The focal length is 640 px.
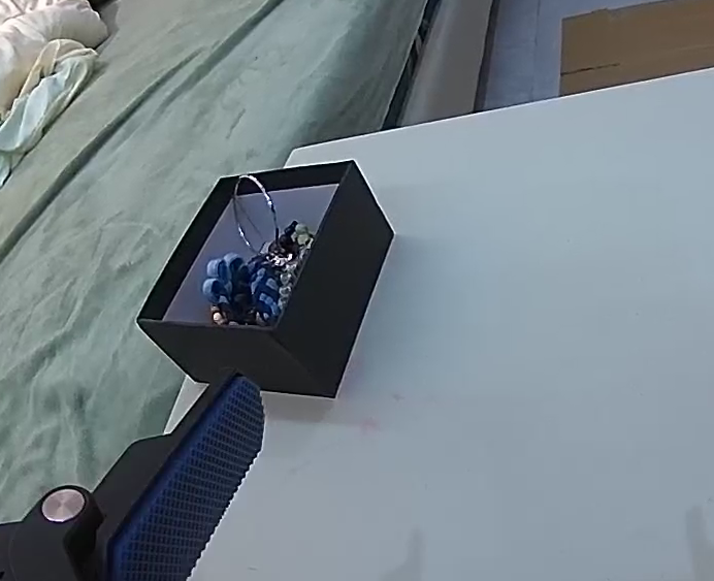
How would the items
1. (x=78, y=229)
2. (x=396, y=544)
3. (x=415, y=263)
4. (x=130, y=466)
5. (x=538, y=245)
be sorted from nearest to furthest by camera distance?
(x=130, y=466) < (x=396, y=544) < (x=538, y=245) < (x=415, y=263) < (x=78, y=229)

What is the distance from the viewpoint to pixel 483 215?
36.3 cm

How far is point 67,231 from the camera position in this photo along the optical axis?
0.62 m

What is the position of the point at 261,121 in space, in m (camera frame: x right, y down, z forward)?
(-0.095, -0.156, 0.586)

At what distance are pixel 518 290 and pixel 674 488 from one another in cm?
13.4

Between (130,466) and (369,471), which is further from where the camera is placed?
(369,471)

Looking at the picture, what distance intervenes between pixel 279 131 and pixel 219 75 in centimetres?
20.9

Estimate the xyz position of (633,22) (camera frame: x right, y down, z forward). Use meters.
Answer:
(0.589, -0.585, 1.199)

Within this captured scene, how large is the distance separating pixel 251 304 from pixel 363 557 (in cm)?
15.5

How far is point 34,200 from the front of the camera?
71.2 cm

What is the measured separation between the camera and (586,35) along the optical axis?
1.25 meters

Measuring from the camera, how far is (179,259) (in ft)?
1.22

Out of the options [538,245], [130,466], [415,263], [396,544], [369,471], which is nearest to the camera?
[130,466]

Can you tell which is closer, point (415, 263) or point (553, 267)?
point (553, 267)

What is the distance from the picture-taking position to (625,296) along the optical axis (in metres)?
0.28

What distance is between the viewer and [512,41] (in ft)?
4.46

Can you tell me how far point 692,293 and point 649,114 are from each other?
5.69 inches

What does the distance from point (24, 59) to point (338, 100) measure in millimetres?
804

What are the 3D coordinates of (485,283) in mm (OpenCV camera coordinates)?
(67, -4, 329)

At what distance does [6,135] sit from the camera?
37.56 inches

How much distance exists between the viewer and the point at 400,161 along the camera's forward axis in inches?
17.11

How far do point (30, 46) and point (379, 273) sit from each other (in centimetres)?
105.7
